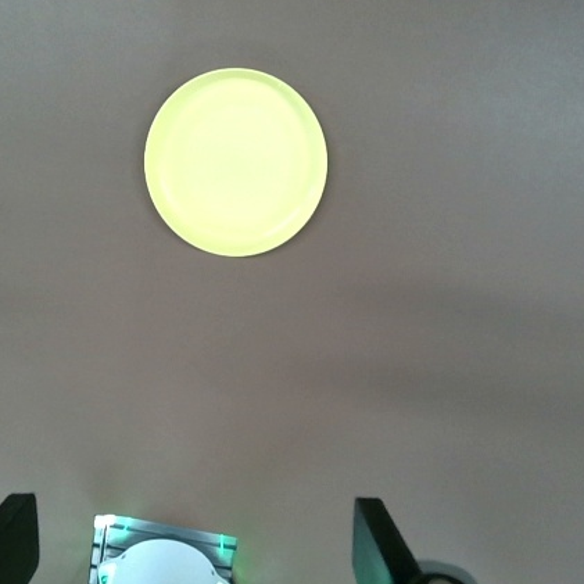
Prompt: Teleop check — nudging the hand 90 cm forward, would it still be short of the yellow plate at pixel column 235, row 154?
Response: no

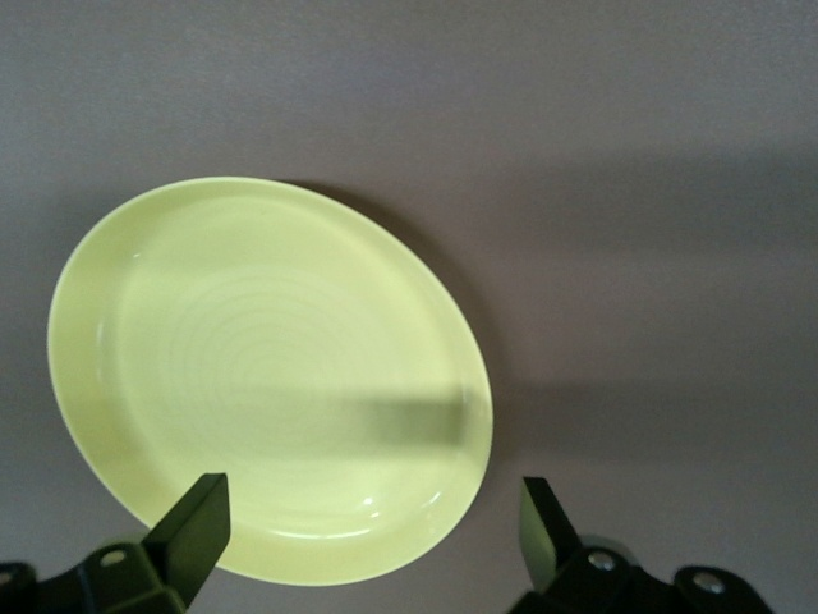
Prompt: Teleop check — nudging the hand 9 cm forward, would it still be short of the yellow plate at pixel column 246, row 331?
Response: no

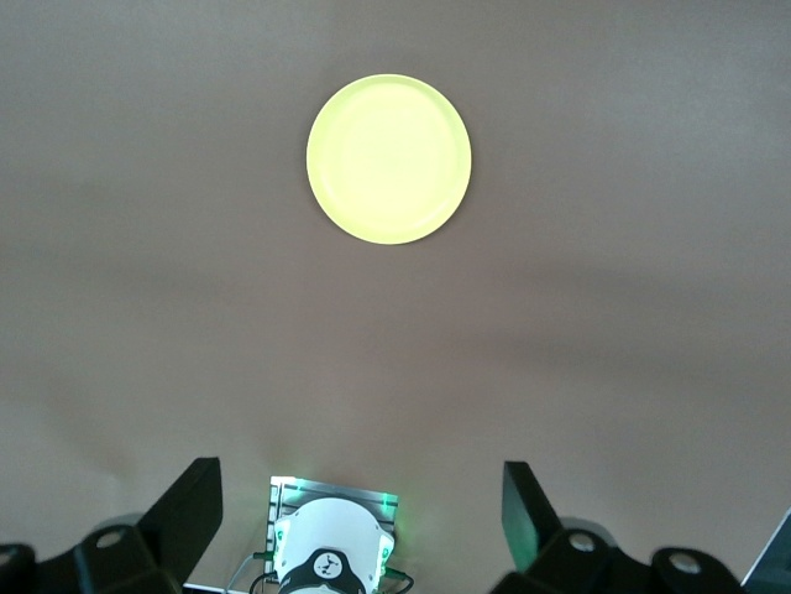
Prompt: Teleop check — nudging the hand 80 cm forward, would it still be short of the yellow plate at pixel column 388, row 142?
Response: no

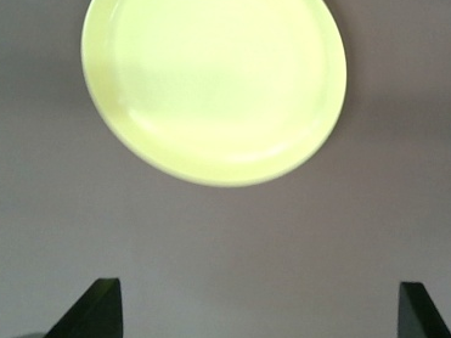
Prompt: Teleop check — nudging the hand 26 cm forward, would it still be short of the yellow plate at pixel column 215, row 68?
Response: no

